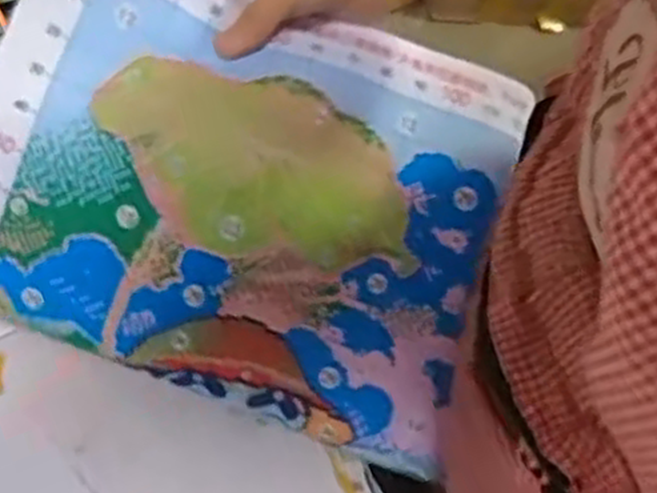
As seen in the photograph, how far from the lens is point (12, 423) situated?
1.784ft

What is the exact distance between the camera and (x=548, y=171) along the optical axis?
38.5 centimetres

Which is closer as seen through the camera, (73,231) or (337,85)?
(73,231)

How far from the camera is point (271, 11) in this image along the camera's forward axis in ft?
1.648

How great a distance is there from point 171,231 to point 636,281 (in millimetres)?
309

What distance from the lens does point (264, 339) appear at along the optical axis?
1.654 ft

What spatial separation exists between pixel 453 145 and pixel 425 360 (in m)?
0.132

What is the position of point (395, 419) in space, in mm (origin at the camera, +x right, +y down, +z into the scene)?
(38, 102, 523)

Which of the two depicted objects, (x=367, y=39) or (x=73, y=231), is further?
(x=367, y=39)

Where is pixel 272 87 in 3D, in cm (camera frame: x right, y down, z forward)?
(-3.4, -9.3, 51.6)

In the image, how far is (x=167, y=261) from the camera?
0.485 meters

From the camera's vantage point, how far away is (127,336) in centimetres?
49.1

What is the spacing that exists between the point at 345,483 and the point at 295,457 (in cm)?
3.5

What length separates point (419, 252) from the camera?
534 millimetres

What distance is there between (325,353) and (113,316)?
0.411ft

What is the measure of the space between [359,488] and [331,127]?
0.221 m

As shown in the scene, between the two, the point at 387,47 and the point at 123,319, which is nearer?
the point at 123,319

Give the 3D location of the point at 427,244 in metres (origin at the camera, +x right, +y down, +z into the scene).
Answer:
(0.058, -0.001, 0.535)

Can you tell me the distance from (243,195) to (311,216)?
0.043 metres

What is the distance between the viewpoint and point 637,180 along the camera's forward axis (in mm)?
219

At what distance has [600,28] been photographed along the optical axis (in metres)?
0.313
